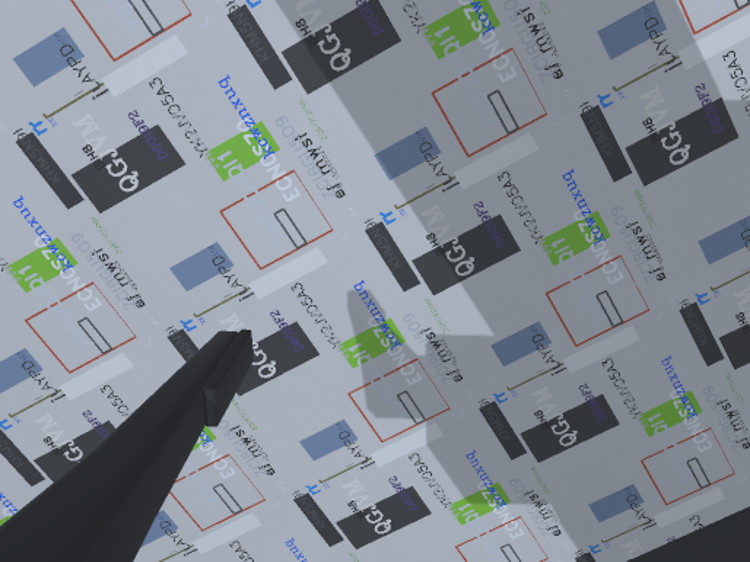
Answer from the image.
Is the sheet of paper near (457, 219) left or right of the gripper, and by how much?
(a) left: 2.1 centimeters (b) right: 2.1 centimeters
-> a
How far must you still advance to be level with the sheet of paper near (457, 219)?
(a) 6.3 centimeters (b) 23.6 centimeters (c) 3.3 centimeters (d) 12.2 centimeters
-> a
Gripper pointing at the spot at (526, 304) with under 4 centimeters of offset from its axis?
(a) Yes (b) No
-> a
